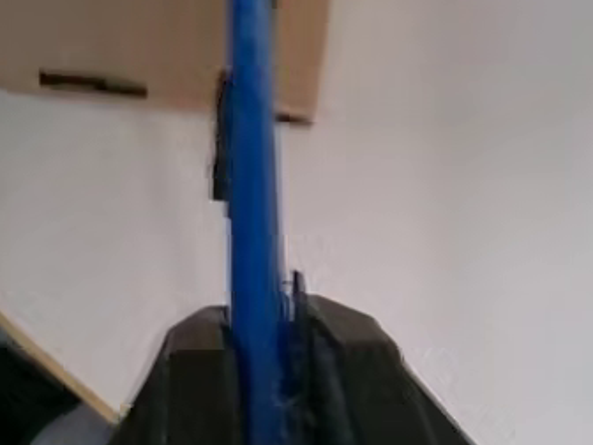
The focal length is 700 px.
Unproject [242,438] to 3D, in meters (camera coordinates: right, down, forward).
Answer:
(-0.006, 0.023, 0.073)

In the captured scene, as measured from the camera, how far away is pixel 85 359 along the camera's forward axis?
10.51 inches

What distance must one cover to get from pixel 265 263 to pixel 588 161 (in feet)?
0.471

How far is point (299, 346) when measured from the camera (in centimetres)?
8.4

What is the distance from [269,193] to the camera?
0.320ft

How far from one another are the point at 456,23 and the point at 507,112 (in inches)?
1.17

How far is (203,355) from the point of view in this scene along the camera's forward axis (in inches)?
2.95

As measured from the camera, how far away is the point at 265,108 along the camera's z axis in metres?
0.103

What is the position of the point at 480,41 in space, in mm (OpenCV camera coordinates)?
(52, -52, 211)

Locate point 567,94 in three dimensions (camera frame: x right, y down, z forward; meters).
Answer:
(0.075, -0.036, 0.206)

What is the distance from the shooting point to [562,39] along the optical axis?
0.674 ft

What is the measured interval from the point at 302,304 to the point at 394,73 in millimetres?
143

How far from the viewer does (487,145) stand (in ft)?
0.694

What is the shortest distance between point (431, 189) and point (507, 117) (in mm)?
29

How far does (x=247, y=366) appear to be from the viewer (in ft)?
0.263

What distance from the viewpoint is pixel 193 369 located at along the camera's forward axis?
7.3cm

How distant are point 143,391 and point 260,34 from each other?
0.067 metres
